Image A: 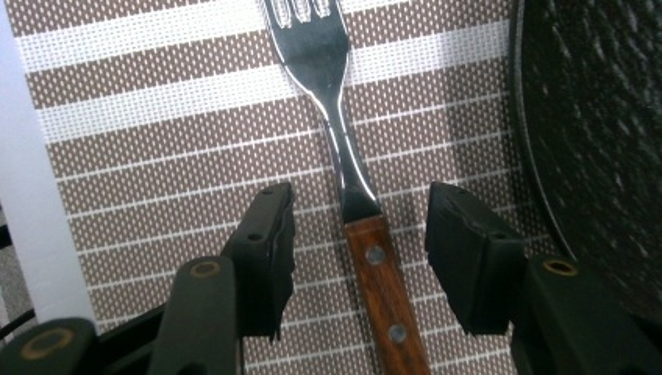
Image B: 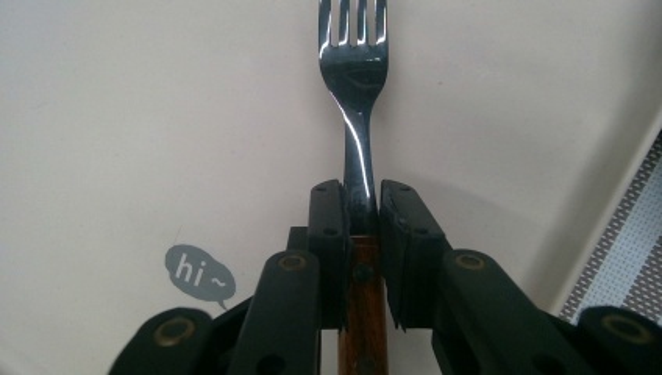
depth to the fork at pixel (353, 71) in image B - 9.9 centimetres.
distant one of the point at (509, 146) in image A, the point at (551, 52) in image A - The point at (509, 146) in image A.
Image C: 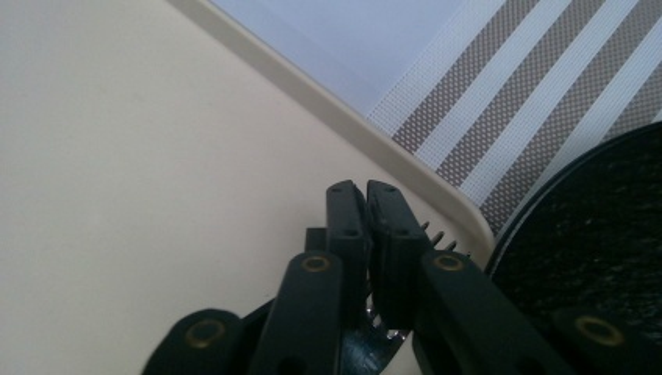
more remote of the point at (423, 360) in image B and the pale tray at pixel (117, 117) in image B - The pale tray at pixel (117, 117) in image B.
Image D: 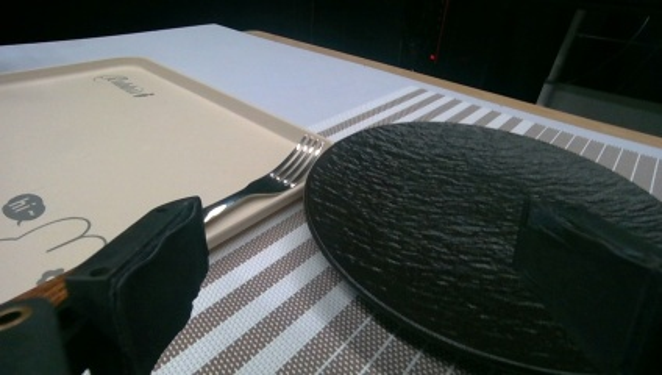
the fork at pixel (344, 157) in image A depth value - 11.0 centimetres.
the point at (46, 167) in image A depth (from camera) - 11.1 centimetres.
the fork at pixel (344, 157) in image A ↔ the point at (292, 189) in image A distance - 2.0 centimetres.
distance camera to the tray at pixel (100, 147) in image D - 26.6 centimetres.
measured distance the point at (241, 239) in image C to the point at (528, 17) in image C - 16.2 centimetres.
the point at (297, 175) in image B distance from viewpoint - 13.4 centimetres.
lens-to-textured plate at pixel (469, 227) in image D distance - 19.7 centimetres.
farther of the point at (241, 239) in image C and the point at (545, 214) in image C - The point at (241, 239) in image C.
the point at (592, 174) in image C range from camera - 11.9 centimetres.
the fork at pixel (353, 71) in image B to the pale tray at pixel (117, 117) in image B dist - 11.1 centimetres.
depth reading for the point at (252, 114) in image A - 11.1 centimetres.
